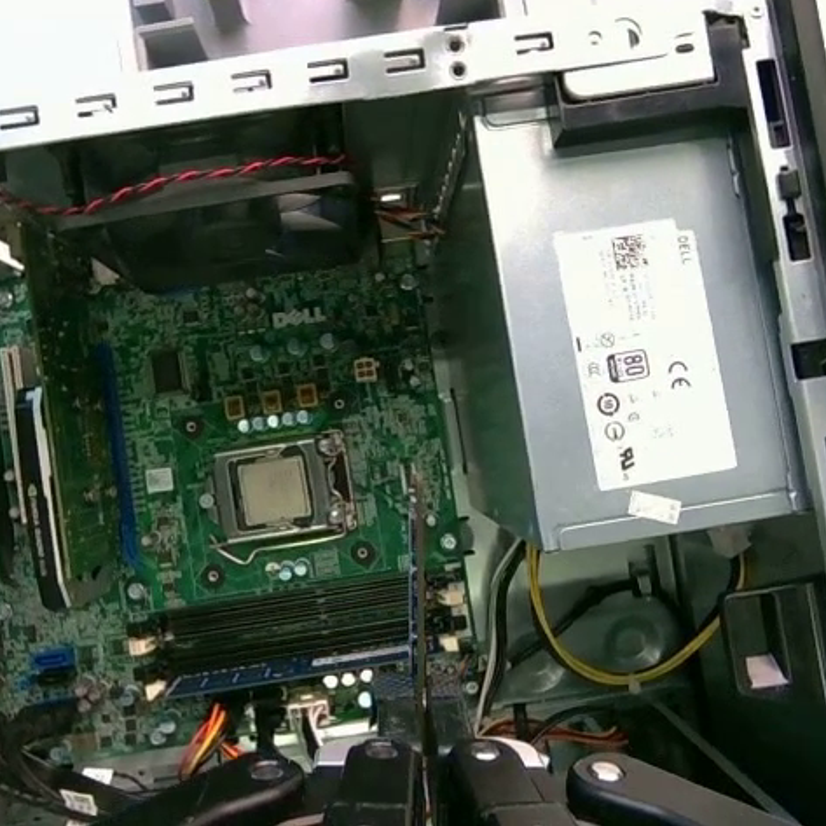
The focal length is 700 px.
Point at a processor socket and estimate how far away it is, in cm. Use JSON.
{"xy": [282, 489], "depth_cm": 33.7}
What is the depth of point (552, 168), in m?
0.209
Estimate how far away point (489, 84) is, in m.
0.201
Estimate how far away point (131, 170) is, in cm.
20.6
